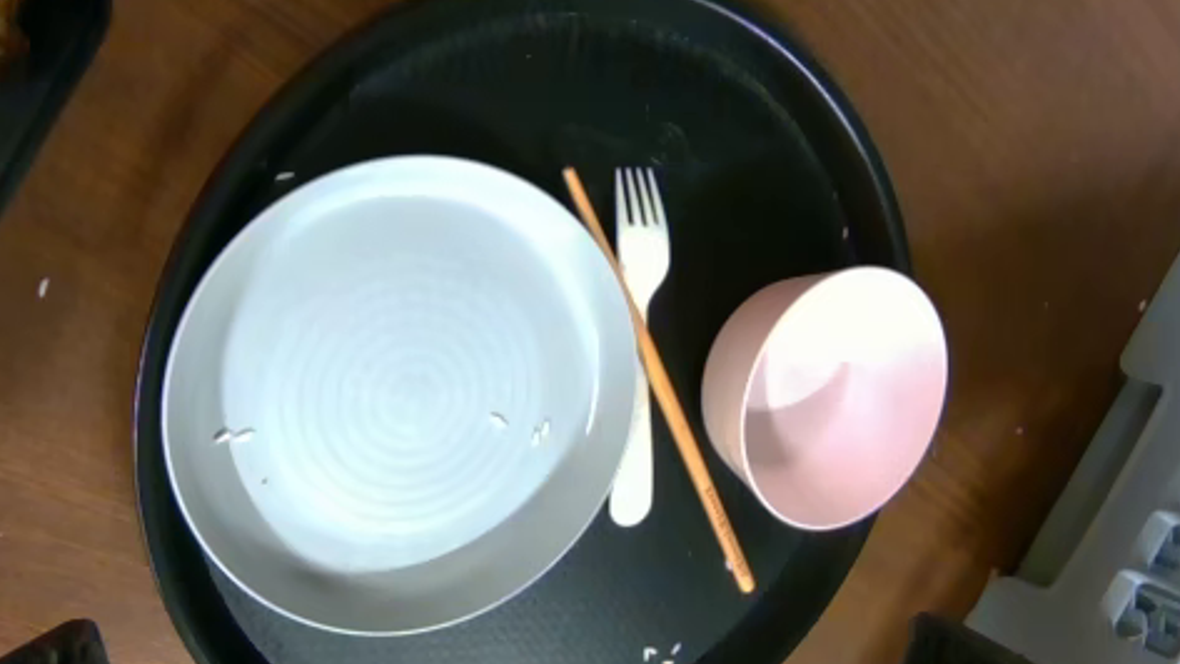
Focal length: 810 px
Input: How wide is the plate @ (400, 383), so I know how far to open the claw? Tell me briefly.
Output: Something like 186 mm.
